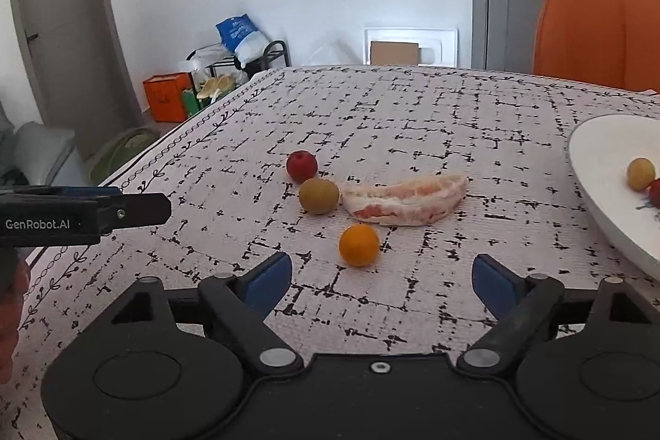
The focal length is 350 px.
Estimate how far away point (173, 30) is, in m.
1.93
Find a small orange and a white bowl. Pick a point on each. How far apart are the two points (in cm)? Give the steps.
Small orange: pixel (359, 245), depth ≈ 19.3 cm
White bowl: pixel (599, 165), depth ≈ 23.4 cm
Difference across the image ≈ 18.9 cm
Depth difference = 23.4 - 19.3 = 4.1 cm
Total distance = √(difference across the image² + depth difference²) = √(18.9² + 4.1²) = 19.3 cm
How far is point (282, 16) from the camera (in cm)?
173.8
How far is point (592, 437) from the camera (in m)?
0.03
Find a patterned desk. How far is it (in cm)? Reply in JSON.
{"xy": [418, 109], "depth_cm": 35.9}
